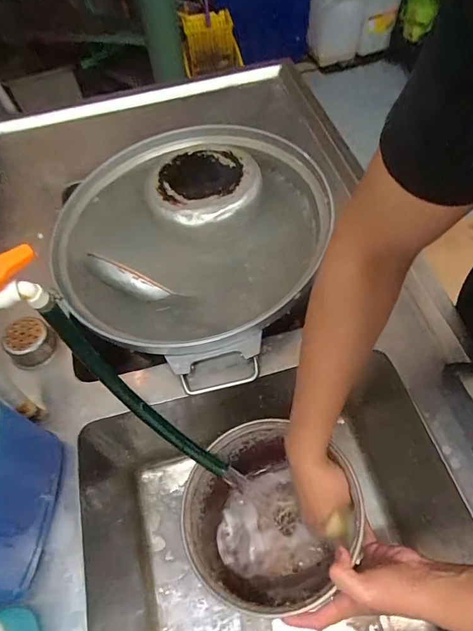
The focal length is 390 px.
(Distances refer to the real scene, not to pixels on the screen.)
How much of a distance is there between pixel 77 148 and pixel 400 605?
45.11 inches

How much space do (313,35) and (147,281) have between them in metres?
2.098

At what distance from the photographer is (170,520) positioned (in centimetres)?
74.7

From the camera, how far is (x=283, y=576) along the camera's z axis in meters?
0.541

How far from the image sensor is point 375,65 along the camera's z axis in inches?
94.70

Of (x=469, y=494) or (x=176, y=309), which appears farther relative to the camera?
(x=176, y=309)

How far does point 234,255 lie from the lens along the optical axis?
2.121ft

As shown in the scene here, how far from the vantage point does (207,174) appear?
2.299 ft

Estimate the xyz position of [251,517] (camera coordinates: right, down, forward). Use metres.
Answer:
(0.023, 0.312, 0.594)

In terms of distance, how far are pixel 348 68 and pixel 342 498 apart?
253.3cm

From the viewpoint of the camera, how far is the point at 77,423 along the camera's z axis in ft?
1.775

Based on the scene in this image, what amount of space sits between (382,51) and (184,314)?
255.2cm

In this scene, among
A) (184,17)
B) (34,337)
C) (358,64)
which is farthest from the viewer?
(358,64)

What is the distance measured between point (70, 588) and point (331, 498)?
1.077 ft

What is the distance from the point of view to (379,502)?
71.0cm

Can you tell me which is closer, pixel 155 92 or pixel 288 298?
pixel 288 298

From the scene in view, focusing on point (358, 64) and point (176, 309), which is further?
point (358, 64)

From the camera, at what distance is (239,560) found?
0.572m

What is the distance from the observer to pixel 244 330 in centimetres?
54.6

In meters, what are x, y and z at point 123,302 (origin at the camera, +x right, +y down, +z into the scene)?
(-0.170, -0.018, 0.588)

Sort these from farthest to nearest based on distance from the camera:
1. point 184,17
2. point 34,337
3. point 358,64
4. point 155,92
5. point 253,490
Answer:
point 358,64 → point 184,17 → point 155,92 → point 253,490 → point 34,337

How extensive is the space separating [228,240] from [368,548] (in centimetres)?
48.7

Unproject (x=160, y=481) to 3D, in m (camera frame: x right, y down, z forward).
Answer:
(-0.153, 0.333, 0.773)
